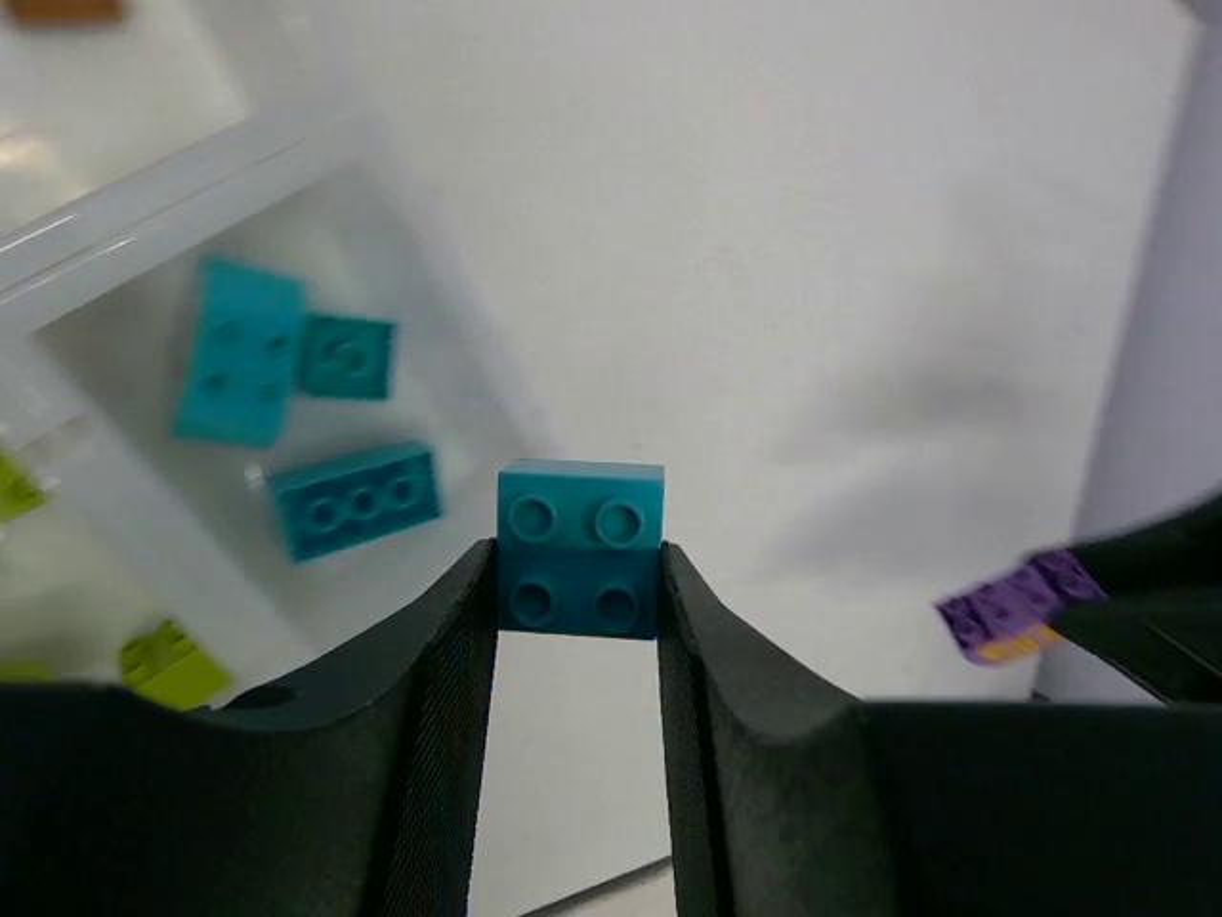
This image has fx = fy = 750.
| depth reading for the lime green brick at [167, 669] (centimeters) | 25.9 |
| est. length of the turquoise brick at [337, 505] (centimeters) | 6.1 |
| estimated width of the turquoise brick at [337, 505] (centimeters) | 3.4 |
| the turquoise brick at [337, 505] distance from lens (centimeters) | 28.9 |
